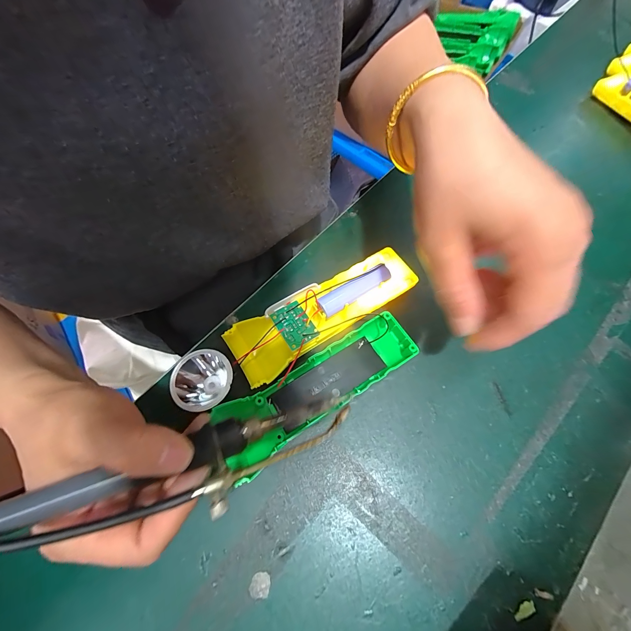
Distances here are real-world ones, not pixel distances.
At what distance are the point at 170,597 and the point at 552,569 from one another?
24.7 cm

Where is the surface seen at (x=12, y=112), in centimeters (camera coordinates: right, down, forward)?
(-14.3, -9.6, 13.6)

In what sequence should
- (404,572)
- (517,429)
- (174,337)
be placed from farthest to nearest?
(174,337)
(517,429)
(404,572)

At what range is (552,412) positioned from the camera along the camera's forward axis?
0.22m

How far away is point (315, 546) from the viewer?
193mm

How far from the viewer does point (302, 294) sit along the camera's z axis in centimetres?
23.6

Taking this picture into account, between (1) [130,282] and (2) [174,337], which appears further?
(2) [174,337]

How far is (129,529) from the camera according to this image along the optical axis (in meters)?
0.13

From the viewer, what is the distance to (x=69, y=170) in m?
0.16

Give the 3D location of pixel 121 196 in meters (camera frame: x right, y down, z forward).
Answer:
(-0.120, -0.073, 0.177)

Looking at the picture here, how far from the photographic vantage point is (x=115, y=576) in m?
0.20

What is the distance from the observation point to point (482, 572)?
18.7cm

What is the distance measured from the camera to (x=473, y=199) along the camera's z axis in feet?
0.45

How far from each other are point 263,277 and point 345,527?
0.23m

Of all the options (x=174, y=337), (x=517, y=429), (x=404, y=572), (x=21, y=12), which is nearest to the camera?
(x=21, y=12)

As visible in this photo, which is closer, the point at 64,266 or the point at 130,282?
the point at 64,266

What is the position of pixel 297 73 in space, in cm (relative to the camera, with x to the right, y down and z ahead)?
(-1.2, -15.3, 18.2)

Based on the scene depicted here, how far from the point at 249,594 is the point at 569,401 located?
10.56 inches

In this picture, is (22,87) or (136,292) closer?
(22,87)

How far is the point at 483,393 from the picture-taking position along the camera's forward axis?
0.23 m

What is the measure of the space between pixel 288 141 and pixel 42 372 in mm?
219

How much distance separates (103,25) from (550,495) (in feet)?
1.22

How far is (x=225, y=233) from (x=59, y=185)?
9.8 cm
